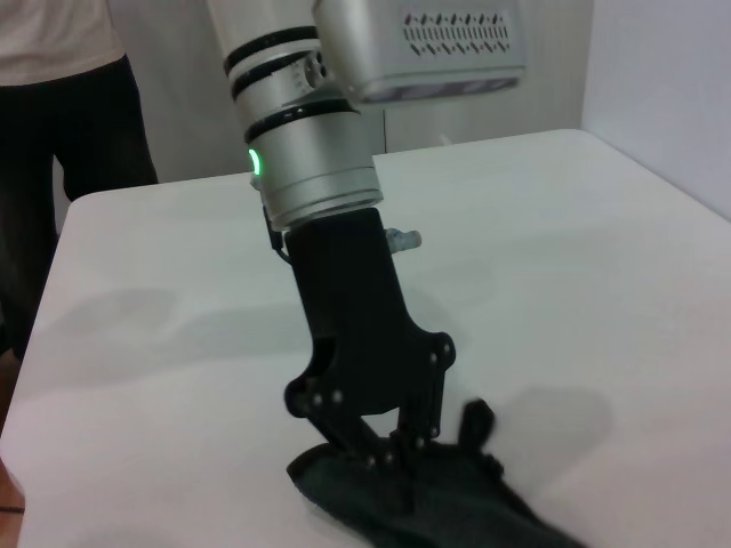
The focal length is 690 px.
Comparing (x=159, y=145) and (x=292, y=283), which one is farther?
(x=159, y=145)

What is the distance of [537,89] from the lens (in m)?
1.21

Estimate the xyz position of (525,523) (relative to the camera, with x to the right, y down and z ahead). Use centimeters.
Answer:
(7.4, 12.1, 33.9)

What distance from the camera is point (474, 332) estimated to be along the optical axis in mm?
493

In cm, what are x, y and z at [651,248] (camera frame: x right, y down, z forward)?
(22.9, -2.3, 57.4)

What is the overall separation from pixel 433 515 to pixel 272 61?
0.22 m

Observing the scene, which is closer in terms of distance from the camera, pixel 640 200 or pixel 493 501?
pixel 493 501

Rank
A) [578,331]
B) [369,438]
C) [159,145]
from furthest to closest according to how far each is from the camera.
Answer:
[159,145], [578,331], [369,438]

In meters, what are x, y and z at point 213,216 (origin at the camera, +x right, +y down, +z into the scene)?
(-0.159, -0.059, 0.685)

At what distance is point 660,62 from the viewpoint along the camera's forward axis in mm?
654

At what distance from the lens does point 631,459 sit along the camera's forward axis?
38.9 centimetres

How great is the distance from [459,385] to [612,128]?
425 millimetres

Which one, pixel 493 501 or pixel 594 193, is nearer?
pixel 493 501

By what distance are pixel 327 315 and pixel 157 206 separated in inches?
18.32

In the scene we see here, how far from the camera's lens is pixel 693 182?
2.095 ft

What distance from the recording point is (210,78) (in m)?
1.58

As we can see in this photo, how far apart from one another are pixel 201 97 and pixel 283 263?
1123mm

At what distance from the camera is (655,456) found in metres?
0.39

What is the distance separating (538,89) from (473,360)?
0.85 meters

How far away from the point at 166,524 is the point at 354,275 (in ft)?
0.60

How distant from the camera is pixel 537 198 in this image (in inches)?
26.06

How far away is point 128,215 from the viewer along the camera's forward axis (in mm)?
694

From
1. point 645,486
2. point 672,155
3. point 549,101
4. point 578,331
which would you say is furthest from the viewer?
point 549,101
